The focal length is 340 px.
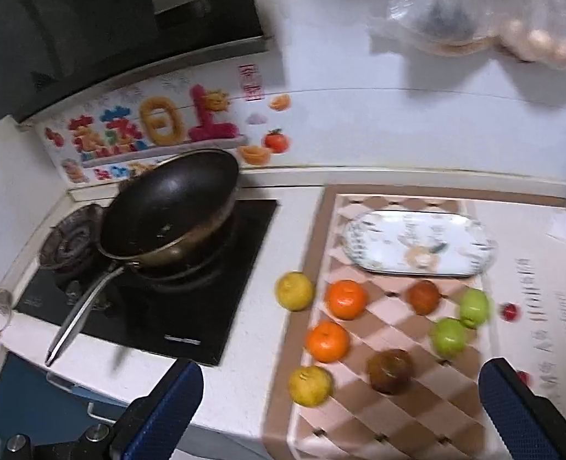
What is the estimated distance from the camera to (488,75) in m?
0.505

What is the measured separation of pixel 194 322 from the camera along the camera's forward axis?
1.771 ft

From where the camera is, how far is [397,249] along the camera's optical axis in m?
0.572

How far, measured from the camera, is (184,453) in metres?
1.069

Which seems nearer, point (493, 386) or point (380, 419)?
point (493, 386)

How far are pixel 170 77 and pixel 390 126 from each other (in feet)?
1.618

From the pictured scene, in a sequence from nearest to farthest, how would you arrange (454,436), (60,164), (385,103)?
1. (454,436)
2. (385,103)
3. (60,164)

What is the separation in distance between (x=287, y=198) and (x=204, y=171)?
0.638 feet

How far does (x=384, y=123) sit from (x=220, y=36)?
0.368m

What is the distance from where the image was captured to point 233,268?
2.028ft

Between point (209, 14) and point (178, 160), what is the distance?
1.064ft

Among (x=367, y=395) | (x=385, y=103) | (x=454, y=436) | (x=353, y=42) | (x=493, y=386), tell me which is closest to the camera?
(x=493, y=386)

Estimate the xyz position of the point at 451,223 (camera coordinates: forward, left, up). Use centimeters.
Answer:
(58.5, -32.0, 1.7)

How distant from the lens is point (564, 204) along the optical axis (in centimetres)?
58.6

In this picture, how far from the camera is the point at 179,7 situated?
473 millimetres

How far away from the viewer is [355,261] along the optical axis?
0.548 metres

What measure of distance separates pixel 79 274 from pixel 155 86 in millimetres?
457

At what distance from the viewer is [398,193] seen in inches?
27.48

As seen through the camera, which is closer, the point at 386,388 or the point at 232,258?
the point at 386,388

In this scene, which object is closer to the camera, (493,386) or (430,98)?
(493,386)

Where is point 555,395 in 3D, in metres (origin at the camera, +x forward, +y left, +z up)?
(0.314, -0.378, -0.231)

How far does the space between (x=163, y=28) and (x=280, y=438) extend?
0.682 metres

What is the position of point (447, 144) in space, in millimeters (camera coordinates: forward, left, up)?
(635, -340, 189)
